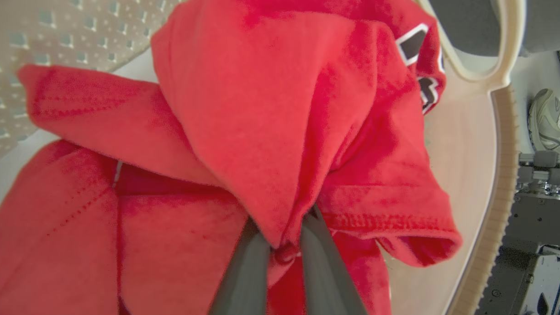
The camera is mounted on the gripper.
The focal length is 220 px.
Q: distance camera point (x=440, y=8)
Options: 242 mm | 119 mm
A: 242 mm
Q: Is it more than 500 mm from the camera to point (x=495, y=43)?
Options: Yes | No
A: No
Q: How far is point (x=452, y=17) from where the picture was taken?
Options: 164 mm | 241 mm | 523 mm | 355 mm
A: 241 mm
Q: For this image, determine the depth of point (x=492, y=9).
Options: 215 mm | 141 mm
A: 215 mm
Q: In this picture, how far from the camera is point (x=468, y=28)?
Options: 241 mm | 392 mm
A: 241 mm
